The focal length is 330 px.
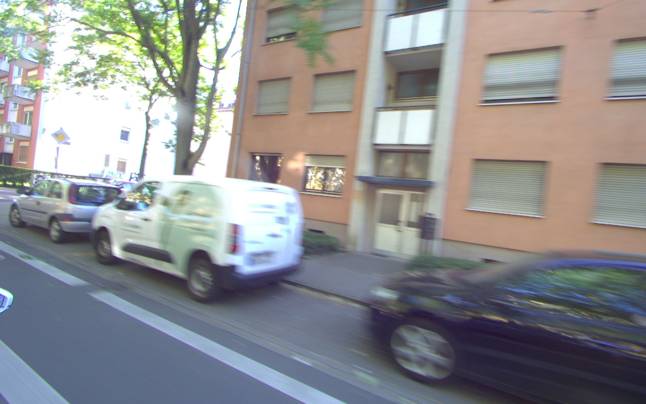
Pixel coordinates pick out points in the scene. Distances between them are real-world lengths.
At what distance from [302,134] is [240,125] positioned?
3.28 metres

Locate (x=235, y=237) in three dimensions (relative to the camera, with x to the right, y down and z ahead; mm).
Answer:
(-1243, 362, 4650)

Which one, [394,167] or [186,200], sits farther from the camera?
[394,167]

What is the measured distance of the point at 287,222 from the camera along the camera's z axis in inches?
218

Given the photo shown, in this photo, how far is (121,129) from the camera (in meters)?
30.3

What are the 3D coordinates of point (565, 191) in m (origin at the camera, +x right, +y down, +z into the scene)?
(6.00, -0.46, 8.28)

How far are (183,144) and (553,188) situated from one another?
11.8 meters

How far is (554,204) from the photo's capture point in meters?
8.38

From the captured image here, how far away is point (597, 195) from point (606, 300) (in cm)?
573

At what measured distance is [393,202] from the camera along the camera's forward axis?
35.4 feet

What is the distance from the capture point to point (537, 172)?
874 cm

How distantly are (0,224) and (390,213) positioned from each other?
11231 mm

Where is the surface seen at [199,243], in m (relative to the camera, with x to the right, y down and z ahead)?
(-1.81, 0.45, 4.82)

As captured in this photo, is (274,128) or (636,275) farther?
(274,128)

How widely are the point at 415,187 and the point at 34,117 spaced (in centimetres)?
2996

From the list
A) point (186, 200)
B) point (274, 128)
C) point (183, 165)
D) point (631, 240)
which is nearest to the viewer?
point (186, 200)

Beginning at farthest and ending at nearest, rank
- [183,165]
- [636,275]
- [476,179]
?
[183,165] → [476,179] → [636,275]

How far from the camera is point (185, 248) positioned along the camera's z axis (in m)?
4.98

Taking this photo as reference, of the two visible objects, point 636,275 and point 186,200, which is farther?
point 186,200

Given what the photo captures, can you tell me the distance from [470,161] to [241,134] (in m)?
9.22

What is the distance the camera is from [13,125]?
24.7 meters

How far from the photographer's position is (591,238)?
797cm

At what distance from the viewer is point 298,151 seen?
12.5m
